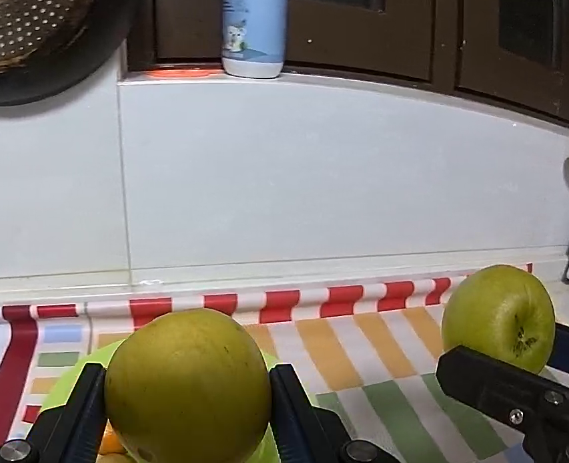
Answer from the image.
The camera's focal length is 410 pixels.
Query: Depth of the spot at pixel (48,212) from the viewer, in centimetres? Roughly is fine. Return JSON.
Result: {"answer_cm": 34}
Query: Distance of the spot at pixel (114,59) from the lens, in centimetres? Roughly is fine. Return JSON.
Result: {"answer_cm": 31}
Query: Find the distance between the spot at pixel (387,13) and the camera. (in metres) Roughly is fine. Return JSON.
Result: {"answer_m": 0.44}
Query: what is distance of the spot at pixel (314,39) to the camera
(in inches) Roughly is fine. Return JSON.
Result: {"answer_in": 17}
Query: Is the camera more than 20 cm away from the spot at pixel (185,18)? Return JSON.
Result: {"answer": true}
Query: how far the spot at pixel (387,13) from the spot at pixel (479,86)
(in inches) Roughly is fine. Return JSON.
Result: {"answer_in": 7}
